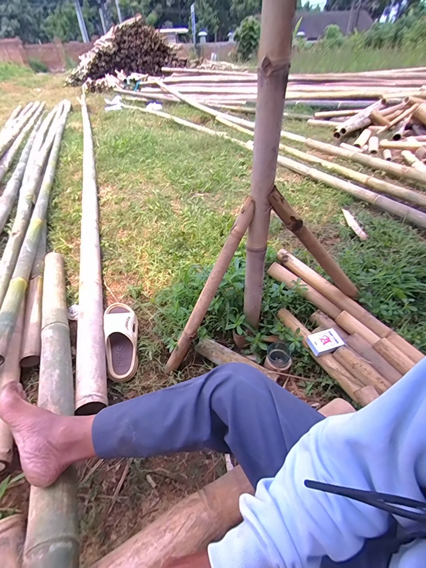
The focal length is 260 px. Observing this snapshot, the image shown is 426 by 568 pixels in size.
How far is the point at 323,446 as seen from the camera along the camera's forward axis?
331 mm

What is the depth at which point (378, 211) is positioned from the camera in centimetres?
131.1

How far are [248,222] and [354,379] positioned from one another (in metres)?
0.540

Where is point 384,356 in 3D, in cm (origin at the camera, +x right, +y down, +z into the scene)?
(49.4, 21.0, 74.7)

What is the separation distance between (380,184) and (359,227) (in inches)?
17.47

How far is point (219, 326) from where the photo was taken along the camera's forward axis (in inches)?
35.39

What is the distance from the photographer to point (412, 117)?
1.695m

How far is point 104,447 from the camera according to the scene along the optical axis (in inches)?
19.18

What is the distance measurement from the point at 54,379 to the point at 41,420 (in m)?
0.170

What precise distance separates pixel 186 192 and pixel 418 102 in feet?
5.509

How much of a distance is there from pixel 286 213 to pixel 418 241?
868 millimetres

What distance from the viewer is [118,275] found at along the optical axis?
1.087 meters

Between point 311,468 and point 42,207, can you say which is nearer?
point 311,468

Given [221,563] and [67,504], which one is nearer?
[221,563]

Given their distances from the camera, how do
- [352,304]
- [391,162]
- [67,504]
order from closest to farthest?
1. [67,504]
2. [352,304]
3. [391,162]

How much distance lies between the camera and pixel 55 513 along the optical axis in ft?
1.446

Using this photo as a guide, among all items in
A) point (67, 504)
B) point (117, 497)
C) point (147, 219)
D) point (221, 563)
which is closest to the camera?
point (221, 563)

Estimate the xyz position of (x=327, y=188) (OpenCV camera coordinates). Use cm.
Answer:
(67.7, -56.4, 153.3)

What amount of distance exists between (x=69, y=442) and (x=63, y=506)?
0.321 ft

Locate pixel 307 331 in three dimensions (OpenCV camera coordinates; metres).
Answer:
(0.314, 0.157, 0.863)

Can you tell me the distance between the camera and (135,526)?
0.591m

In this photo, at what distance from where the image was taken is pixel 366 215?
1296 millimetres

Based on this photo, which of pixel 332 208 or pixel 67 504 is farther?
pixel 332 208
